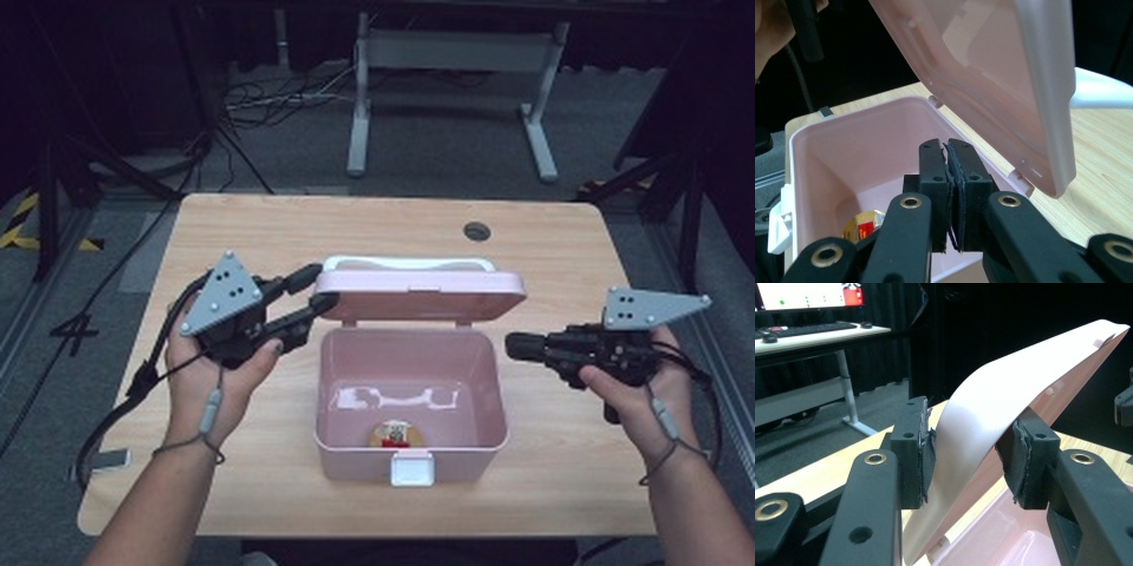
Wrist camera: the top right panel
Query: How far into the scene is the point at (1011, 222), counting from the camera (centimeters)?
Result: 6
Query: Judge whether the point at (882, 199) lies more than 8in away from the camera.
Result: yes
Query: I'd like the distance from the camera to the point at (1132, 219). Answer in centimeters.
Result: 31
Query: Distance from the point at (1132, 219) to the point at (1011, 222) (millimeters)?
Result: 326
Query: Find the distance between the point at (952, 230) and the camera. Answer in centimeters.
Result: 9
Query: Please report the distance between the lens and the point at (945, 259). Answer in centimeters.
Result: 28
